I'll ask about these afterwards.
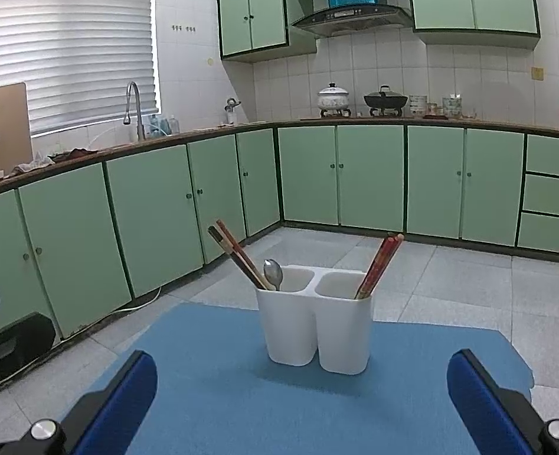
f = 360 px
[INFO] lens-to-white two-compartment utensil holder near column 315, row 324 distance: 0.45 meters
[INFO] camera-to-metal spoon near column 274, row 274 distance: 0.48 meters
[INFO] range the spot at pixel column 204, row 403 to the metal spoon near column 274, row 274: 0.19 meters
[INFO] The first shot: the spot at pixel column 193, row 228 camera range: 1.92 meters
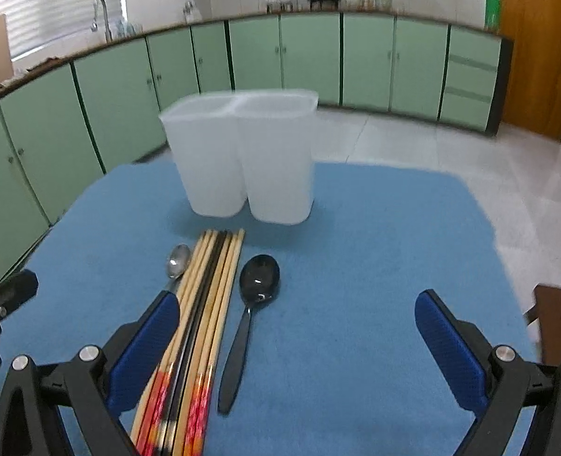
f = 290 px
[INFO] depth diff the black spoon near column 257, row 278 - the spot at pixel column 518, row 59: -1.14 meters
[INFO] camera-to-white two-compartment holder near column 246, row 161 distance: 0.25 meters
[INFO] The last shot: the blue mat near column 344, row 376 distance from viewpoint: 0.18 meters
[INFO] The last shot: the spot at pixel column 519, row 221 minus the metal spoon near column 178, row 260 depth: 0.67 meters
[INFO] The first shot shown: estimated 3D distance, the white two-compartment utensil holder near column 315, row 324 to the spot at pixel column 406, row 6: 2.60 meters
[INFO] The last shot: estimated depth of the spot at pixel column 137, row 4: 1.51 meters
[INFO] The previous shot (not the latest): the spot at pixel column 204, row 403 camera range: 0.41 meters
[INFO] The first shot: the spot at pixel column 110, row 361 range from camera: 1.27 meters
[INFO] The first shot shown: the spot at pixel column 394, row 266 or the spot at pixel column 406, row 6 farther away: the spot at pixel column 406, row 6
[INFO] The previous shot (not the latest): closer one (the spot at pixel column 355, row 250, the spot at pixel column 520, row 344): the spot at pixel column 520, row 344
